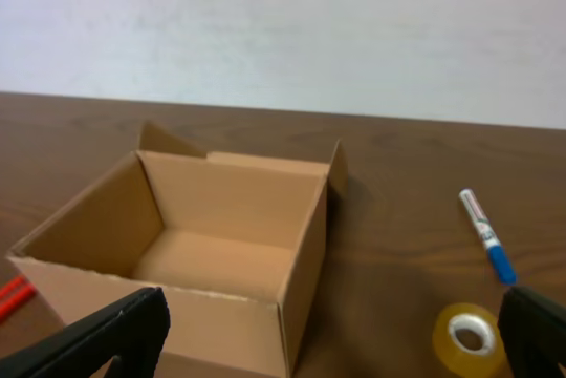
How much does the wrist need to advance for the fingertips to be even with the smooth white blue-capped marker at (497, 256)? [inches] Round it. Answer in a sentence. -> The smooth white blue-capped marker at (497, 256) lies ahead of the gripper tips, along the gripper axis, by 8 inches.
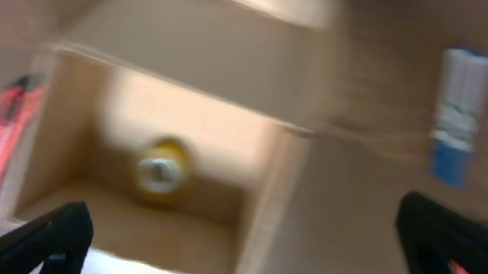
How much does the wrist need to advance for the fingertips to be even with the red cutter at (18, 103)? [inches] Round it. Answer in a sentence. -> The red cutter at (18, 103) lies ahead of the gripper tips, along the gripper axis, by 8 inches.
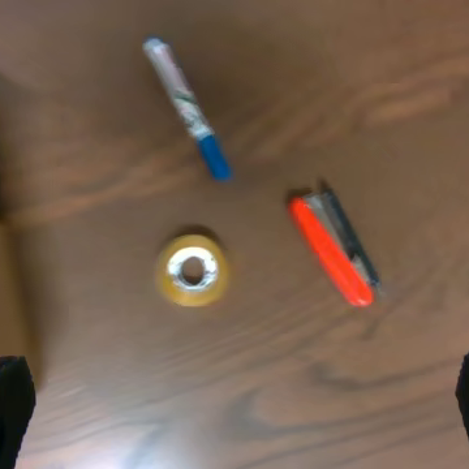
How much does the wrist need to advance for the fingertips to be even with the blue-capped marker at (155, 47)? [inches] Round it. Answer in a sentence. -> The blue-capped marker at (155, 47) lies ahead of the gripper tips, along the gripper axis, by 13 inches.
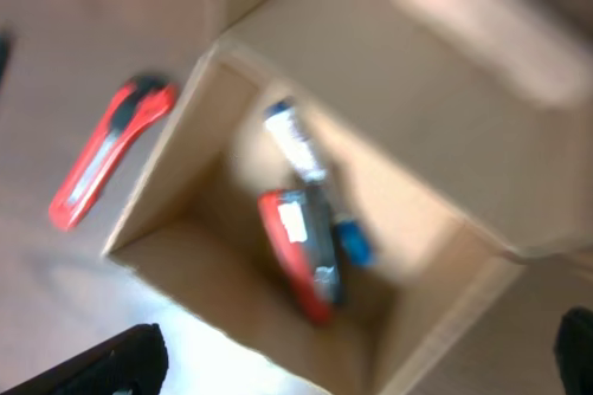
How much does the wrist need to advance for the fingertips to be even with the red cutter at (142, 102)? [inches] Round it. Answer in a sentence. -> The red cutter at (142, 102) lies ahead of the gripper tips, along the gripper axis, by 9 inches.
